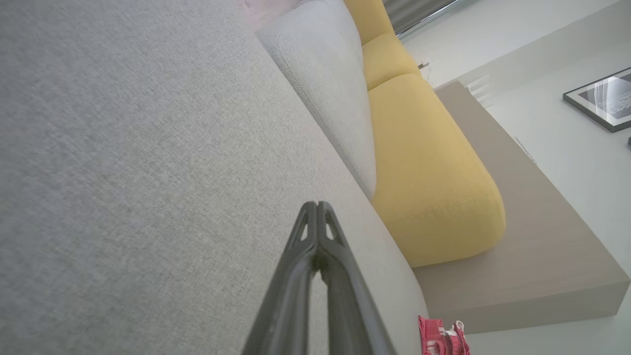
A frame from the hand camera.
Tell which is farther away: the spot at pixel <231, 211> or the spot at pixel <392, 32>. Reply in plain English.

Depth comparison of the spot at pixel <231, 211> and the spot at pixel <392, 32>: the farther is the spot at pixel <392, 32>.

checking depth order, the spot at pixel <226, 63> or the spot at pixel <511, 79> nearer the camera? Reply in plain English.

Measured from the camera, the closer of the spot at pixel <226, 63> and the spot at pixel <511, 79> is the spot at pixel <226, 63>.

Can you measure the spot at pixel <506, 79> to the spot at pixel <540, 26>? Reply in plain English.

Taking depth into account, the spot at pixel <506, 79> and the spot at pixel <540, 26> are 0.41 m apart.

